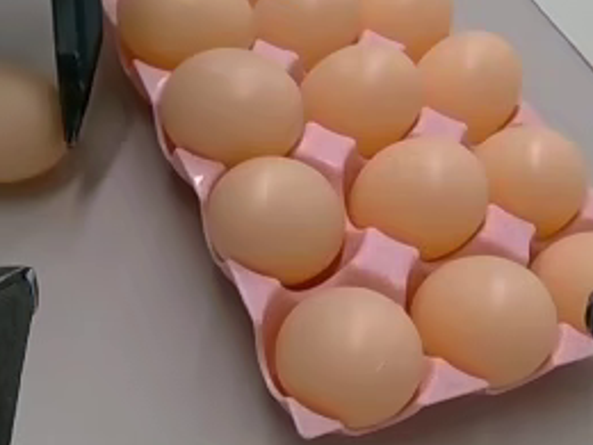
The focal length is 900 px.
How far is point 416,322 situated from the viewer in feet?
0.855

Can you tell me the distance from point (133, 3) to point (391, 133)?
0.099m

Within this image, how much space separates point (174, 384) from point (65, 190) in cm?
8.4

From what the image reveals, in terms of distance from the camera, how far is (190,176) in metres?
0.274

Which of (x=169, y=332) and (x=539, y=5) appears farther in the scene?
(x=539, y=5)

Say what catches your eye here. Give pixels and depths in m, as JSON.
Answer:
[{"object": "egg carton", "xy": [320, 425], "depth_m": 0.232}]

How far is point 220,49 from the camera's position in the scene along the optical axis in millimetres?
296

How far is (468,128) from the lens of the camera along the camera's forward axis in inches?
12.75

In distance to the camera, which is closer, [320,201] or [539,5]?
[320,201]

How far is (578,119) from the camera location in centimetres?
39.1

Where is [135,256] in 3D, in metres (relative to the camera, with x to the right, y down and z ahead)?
(-0.052, 0.011, 0.291)

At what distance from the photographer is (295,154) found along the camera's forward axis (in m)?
0.289

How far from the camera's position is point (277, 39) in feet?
1.070

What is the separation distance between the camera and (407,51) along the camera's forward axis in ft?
1.153

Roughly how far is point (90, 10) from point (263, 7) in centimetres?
6.8

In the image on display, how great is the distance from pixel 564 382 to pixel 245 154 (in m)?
0.126

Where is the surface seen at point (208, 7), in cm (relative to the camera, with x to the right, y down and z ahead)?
(-3.0, -7.4, 31.3)
